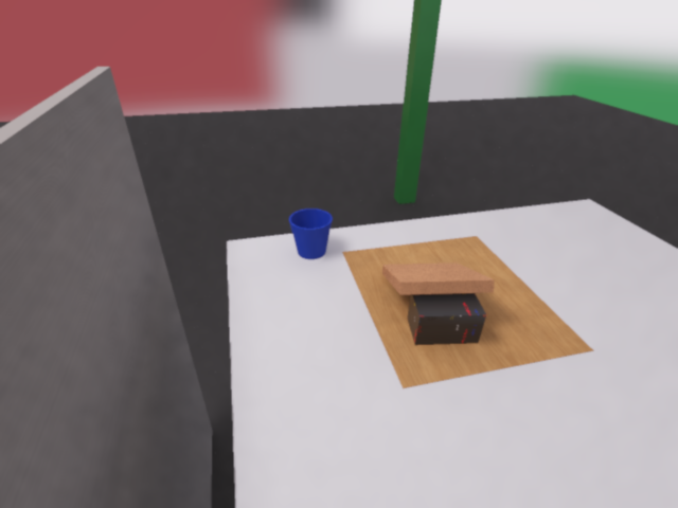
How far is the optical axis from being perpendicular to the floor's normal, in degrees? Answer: 34 deg
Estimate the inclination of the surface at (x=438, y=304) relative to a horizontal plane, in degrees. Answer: 0 deg
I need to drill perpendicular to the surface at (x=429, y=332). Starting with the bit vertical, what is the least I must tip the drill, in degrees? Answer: 90 deg
